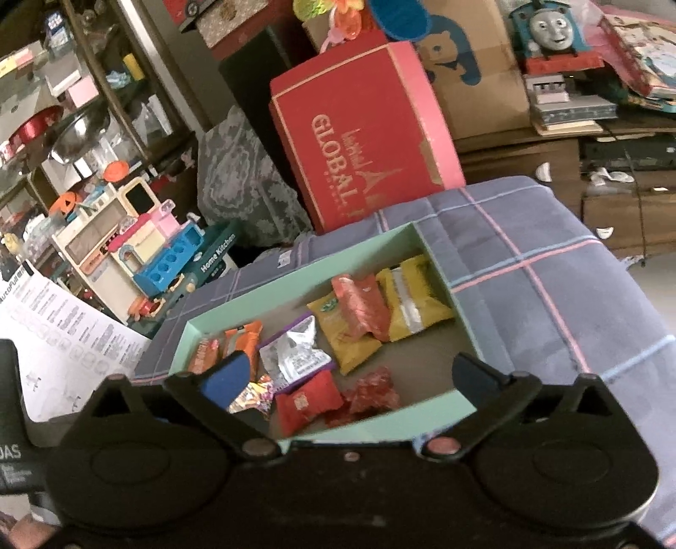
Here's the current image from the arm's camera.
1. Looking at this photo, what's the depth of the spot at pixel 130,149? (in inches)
Approximately 39 inches.
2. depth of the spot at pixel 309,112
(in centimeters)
Approximately 59 centimeters.
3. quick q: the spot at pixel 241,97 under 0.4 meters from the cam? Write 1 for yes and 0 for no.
0
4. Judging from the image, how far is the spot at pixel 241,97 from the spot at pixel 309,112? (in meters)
Approximately 0.34 meters.
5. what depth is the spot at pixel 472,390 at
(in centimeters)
Approximately 10 centimeters.
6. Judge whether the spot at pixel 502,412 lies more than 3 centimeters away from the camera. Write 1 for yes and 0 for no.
1
